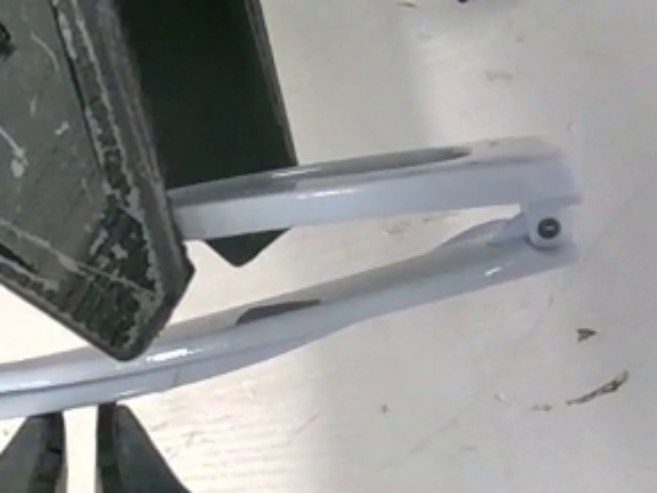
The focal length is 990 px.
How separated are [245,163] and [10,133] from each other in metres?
0.06

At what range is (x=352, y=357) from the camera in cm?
31.2

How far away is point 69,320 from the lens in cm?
10.3

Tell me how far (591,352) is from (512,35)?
9.4 centimetres

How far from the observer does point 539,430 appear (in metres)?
0.30

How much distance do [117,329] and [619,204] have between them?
22.5 cm

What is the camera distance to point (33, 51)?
9.6 cm

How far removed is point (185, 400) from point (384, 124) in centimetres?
10.7

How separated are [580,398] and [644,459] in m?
0.02

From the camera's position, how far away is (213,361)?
0.505 feet

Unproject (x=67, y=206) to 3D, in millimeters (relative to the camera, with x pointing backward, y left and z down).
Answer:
(-99, 27, -4)

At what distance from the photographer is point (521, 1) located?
308 mm

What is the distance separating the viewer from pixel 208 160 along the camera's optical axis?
0.15 metres

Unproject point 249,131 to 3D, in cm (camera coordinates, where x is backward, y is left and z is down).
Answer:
(-15.0, 1.3, -1.7)

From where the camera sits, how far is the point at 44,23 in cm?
9.5

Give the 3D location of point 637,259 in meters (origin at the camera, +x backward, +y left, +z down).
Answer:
(-0.301, -0.082, 0.005)

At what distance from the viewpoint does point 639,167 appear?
30.2cm

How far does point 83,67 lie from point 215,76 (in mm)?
53
